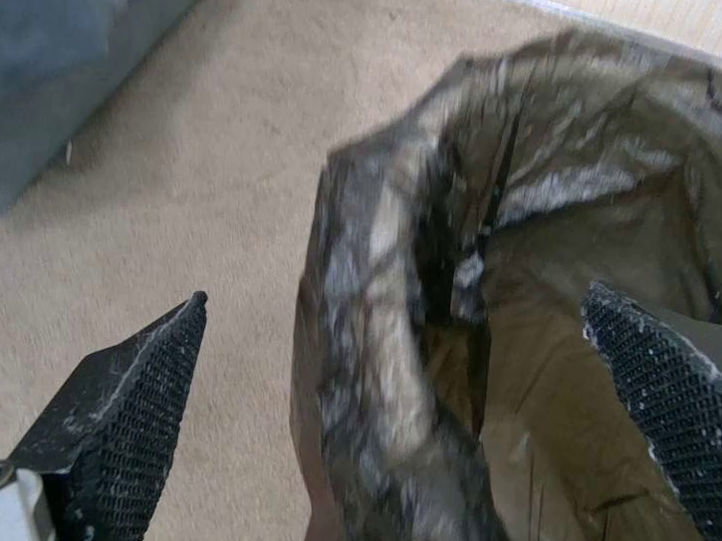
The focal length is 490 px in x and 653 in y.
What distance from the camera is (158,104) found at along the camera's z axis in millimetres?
558

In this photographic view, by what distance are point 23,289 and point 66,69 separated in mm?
139

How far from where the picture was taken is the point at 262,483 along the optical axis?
34.9cm

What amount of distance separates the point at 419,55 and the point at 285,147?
0.964 ft

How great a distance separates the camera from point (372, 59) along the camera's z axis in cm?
71.6

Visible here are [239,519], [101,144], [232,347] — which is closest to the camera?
[239,519]

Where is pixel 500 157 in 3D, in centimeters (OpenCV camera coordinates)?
(5.9, -3.6, 20.6)

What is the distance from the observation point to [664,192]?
0.746 feet

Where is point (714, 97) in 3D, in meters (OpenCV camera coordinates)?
(0.150, -0.055, 0.205)

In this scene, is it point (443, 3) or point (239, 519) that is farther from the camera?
point (443, 3)

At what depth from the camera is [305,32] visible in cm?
72.3

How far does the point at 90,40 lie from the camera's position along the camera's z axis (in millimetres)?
378

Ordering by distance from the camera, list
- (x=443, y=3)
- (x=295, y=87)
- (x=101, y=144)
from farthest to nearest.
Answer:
(x=443, y=3) > (x=295, y=87) > (x=101, y=144)

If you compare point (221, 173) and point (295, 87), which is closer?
point (221, 173)

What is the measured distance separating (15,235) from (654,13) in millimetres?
1084

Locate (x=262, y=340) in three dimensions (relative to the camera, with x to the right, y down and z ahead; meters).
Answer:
(-0.084, 0.045, 0.416)

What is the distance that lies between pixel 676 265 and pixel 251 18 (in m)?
0.629

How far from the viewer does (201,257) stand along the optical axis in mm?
450

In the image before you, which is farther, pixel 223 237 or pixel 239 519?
pixel 223 237

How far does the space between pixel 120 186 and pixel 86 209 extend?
0.037m

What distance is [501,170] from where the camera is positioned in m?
0.211

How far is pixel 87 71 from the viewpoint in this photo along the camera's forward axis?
1.614 feet

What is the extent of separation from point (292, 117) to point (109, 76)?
20.7 cm
